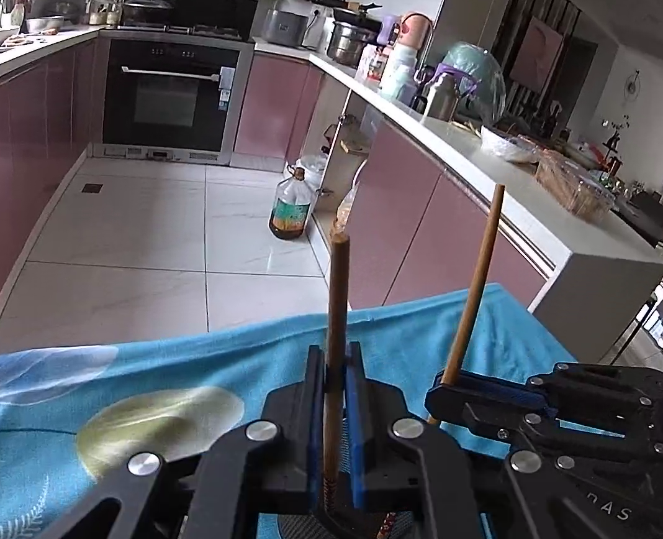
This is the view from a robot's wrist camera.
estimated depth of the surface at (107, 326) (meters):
1.13
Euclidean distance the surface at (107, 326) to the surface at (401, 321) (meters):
1.10
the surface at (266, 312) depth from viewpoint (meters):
1.42
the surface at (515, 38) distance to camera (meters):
2.75
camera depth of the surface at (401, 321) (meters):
0.43
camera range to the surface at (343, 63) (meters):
1.79
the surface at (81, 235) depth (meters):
1.41
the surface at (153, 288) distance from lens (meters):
1.33
